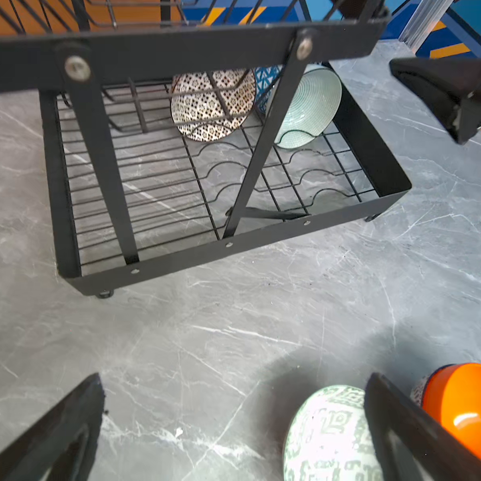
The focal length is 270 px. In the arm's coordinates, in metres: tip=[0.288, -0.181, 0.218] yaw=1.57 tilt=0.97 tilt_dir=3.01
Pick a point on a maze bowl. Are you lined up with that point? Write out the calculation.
Maze bowl: at (327, 433)
Where the gripper would land if it went straight down: (195, 391)
Offset right in the image ≈ 0.137 m
Offset up in the image ≈ -0.038 m
Image right, in the arm's axes = (cos(yaw), sin(yaw)) = (cos(1.57), sin(1.57)) = (0.001, 1.000)
Image up, in the arm's axes = (-sin(yaw), cos(yaw)) = (-1.000, 0.001)
Move = offset right * image right + offset up * image up = 0.137 * (0.001, 1.000) + (-0.038) * (-1.000, 0.001) = (0.038, 0.137) m
Goal = tip + move = (0.288, -0.181) + (0.038, 0.137) = (0.326, -0.044) m
Distance to move = sqrt(0.038^2 + 0.137^2) = 0.142 m
Lined up (within 0.02 m)? 0.142 >= 0.02, so no
